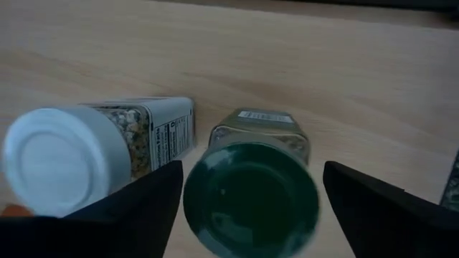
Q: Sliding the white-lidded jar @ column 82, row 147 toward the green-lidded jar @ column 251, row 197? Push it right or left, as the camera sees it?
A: right
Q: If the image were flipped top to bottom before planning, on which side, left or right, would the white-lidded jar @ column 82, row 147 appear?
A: left
